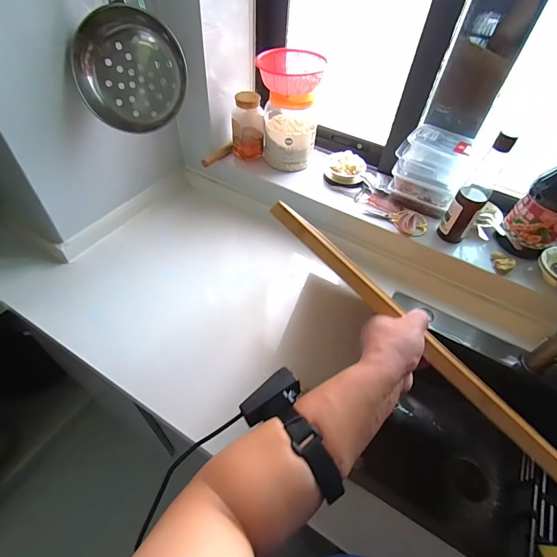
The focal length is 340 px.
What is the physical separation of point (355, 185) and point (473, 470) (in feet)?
2.517

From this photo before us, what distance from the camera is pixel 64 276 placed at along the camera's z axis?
83.3 centimetres

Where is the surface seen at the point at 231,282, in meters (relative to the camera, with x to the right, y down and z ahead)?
(-0.165, 0.013, 1.174)

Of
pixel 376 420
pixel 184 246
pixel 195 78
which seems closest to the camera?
pixel 376 420

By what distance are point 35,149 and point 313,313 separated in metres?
0.694

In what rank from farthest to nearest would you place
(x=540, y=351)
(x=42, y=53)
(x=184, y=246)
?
(x=184, y=246)
(x=540, y=351)
(x=42, y=53)

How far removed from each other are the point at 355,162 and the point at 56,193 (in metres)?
0.741

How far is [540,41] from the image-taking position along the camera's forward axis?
931mm

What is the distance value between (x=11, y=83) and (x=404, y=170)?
2.747 feet

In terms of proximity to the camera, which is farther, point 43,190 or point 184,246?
point 184,246

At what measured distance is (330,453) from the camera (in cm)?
30.6

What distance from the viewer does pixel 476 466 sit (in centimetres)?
79.3

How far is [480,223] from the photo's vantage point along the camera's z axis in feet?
2.706

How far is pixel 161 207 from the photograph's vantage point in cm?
99.7

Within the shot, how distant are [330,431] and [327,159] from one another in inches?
31.93

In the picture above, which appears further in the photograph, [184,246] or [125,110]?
[184,246]

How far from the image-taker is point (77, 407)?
125.4cm

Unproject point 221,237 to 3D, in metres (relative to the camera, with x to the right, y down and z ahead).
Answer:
(-0.192, -0.137, 1.130)

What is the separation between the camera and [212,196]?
1.064m

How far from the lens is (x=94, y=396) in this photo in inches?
50.69

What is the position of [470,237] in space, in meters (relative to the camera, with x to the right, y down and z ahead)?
(0.472, -0.100, 0.822)

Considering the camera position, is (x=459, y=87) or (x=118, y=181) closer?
(x=459, y=87)

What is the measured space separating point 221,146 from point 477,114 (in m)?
0.645
